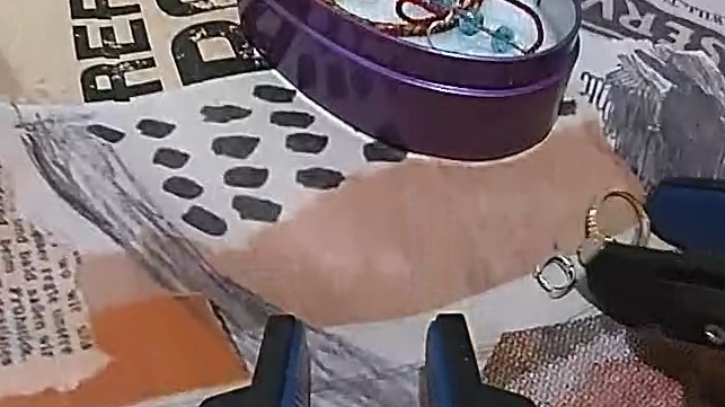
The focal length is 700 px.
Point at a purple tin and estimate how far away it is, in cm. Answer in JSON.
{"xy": [427, 102], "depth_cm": 17.0}
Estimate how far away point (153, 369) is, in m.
0.12
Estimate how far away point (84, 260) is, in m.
0.14
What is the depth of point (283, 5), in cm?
18.1
